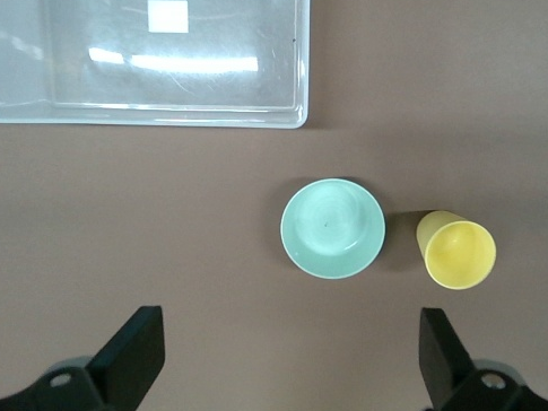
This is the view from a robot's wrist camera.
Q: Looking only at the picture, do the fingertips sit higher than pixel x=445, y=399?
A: Yes.
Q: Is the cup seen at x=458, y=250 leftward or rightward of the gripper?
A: Right.
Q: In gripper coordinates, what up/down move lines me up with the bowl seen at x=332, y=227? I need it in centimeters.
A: Down 5 cm.
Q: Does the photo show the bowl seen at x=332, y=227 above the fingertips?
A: Yes.
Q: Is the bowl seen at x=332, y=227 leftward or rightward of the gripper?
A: Right.
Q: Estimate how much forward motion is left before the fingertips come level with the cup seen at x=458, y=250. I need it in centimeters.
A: Approx. 36 cm.
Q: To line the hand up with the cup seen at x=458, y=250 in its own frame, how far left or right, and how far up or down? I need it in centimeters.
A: Right 18 cm, then down 7 cm.
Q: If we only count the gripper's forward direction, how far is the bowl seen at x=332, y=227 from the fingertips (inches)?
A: Approx. 15 in.
